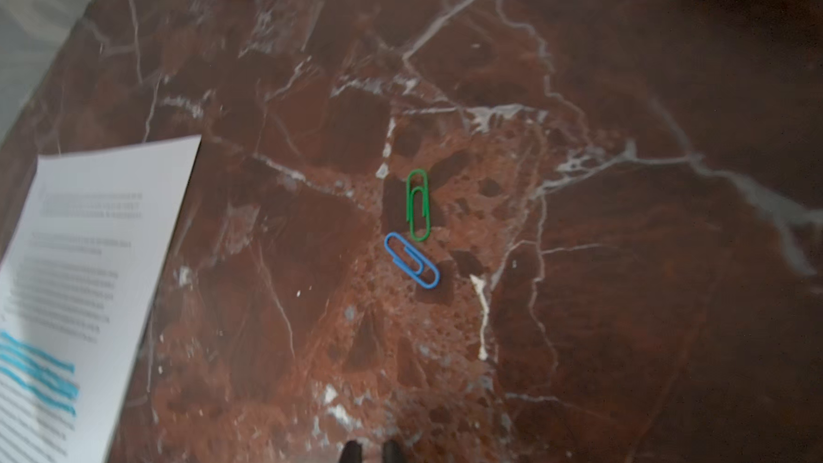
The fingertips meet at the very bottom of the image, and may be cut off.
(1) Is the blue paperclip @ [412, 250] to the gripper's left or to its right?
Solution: right
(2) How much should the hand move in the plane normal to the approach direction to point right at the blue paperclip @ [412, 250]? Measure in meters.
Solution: right by 0.016 and up by 0.041
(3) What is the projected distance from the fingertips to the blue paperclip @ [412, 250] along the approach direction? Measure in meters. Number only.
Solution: 0.051
